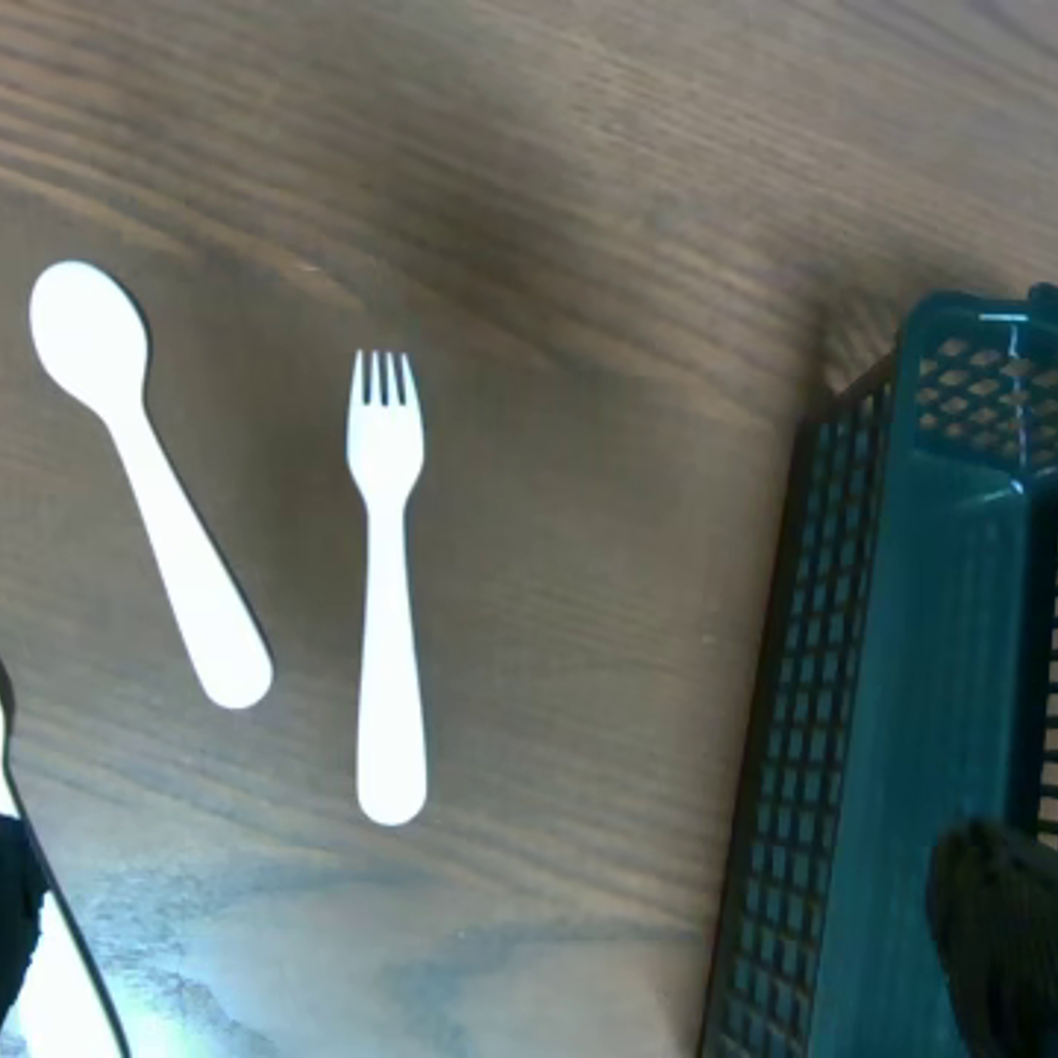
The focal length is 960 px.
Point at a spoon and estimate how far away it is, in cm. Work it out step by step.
Pixel: (86, 318)
Endpoints: (54, 264), (265, 691)
Span in pixels = sqrt((265 - 54)^2 + (691 - 264)^2) = 476 px
Actual span ≈ 16.0 cm
Depth = focal length * actual span / span in pixels = 960 * 16.0 / 476 = 32.3 cm
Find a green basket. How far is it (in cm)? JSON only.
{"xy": [1012, 645], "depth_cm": 36.0}
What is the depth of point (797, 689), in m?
0.304
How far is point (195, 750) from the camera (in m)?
0.301
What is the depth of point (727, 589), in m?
0.347
